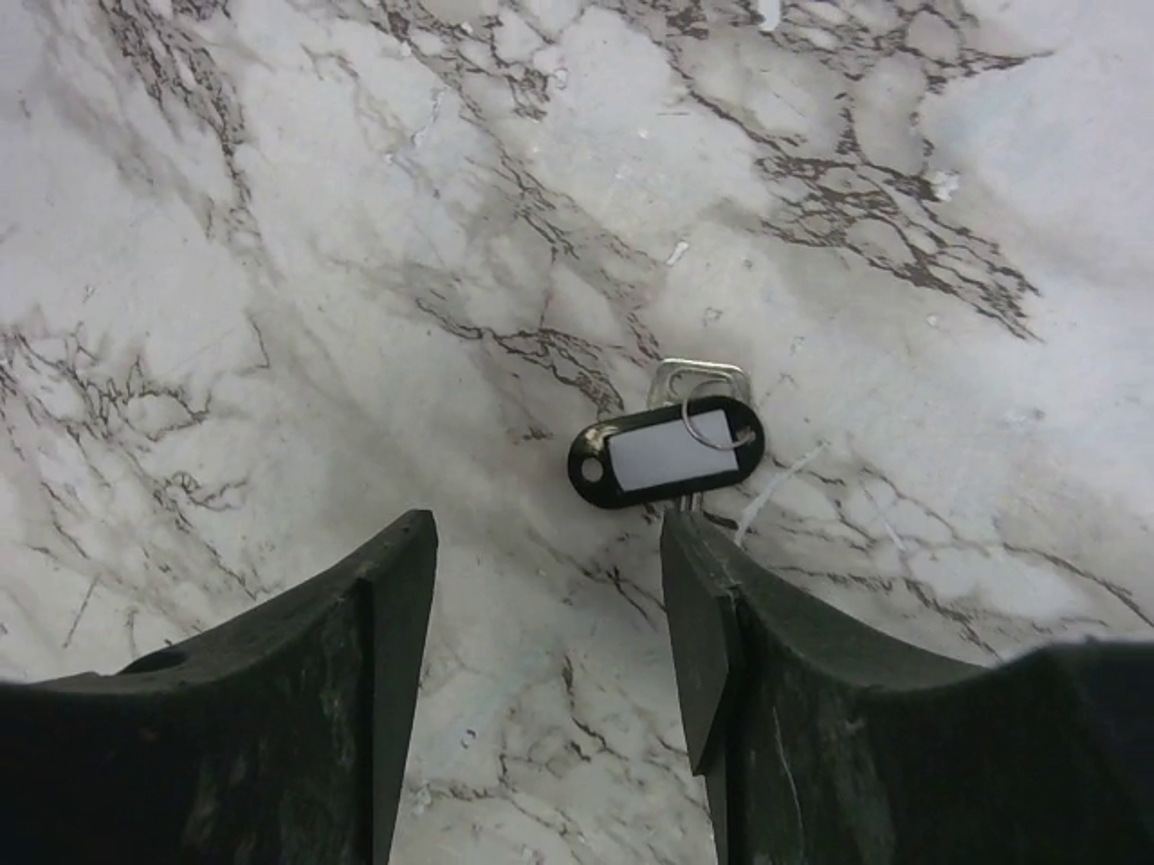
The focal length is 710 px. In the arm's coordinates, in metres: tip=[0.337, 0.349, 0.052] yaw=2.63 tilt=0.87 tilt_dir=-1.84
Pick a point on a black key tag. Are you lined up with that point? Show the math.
Black key tag: at (698, 446)
Where the gripper would land if lowered vertically: (585, 502)
Offset right in the picture ≈ 0.028 m
Offset up in the picture ≈ 0.015 m
Picture right, in the arm's axes = (cos(yaw), sin(yaw)) = (cos(2.63), sin(2.63)) = (-0.872, 0.490)
Picture up, in the arm's axes = (-sin(yaw), cos(yaw)) = (-0.490, -0.872)
Move = offset right · picture right + offset up · picture up = 0.028 · (-0.872, 0.490) + 0.015 · (-0.490, -0.872) = (-0.032, 0.001) m
Goal = tip + move = (0.337, 0.349) + (-0.032, 0.001) = (0.305, 0.350) m
Distance to move = √((-0.032)² + 0.001²) = 0.032 m
Lined up (within 0.02 m)? 0.032 ≥ 0.02, so no
